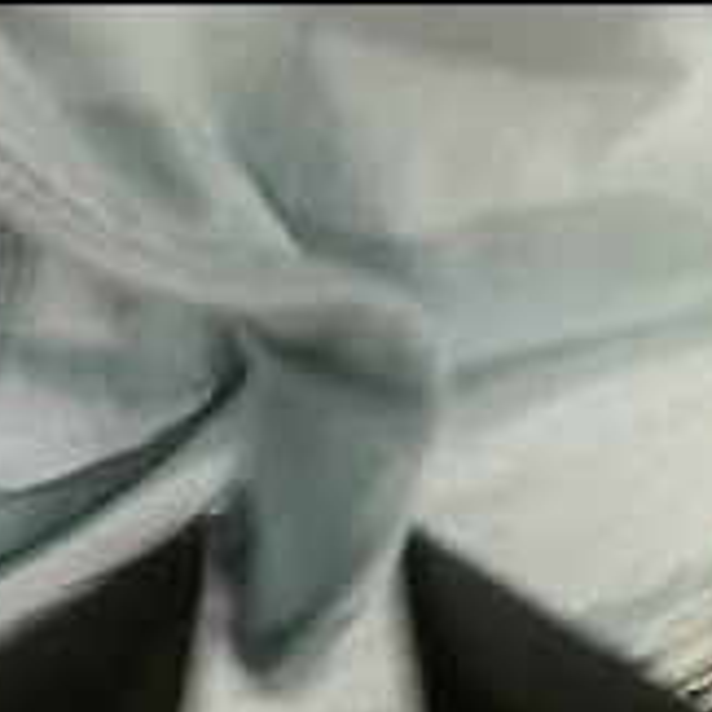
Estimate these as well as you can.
What's the depth to pixel (643,406)?
a) 0.292m b) 0.542m c) 1.004m d) 0.158m
a

Give the depth of pixel (705,345) relative to the camera.
a) 0.133m b) 0.287m
b

Let me know the depth of pixel (696,621).
a) 0.462m b) 0.263m
a

Which of pixel (679,358) and pixel (709,98) is at the greater distance from the camera?
a) pixel (709,98) b) pixel (679,358)
b

Give the depth of pixel (696,538) relative to the camera.
a) 0.182m b) 0.389m
b

Work out how far pixel (705,345) is from pixel (696,621).
a) 0.218m b) 0.069m c) 0.123m
a

I'd like the distance from the camera to pixel (573,68).
a) 0.188m b) 0.517m c) 0.311m
a

